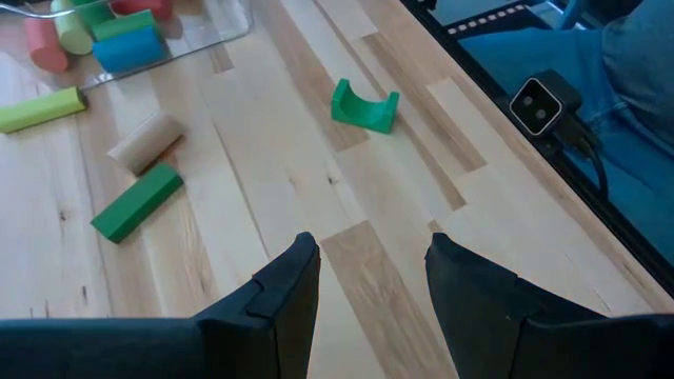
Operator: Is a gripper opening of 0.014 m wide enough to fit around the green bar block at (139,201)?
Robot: no
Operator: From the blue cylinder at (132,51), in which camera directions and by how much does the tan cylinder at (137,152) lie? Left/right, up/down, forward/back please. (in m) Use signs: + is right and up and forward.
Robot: [+0.039, -0.111, -0.054]
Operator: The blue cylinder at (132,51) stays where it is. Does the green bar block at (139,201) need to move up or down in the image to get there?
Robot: up
